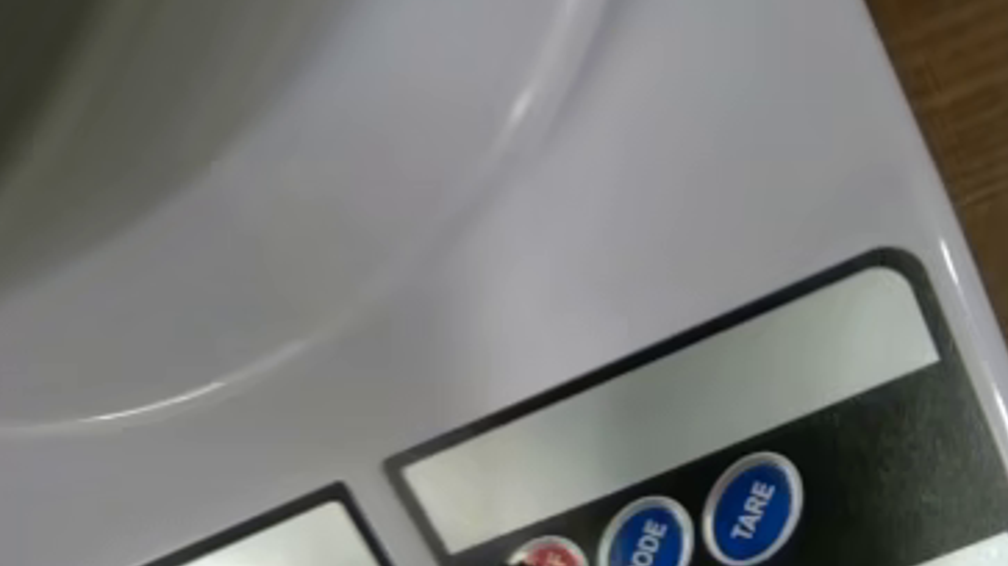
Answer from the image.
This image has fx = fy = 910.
To reach the blue TARE button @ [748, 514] in this image, which way should the white scale @ [617, 359] go vertically?
down

If we moved the blue TARE button instead of the camera, which way sideways would it need to go to be horizontally centred in the photo?
left

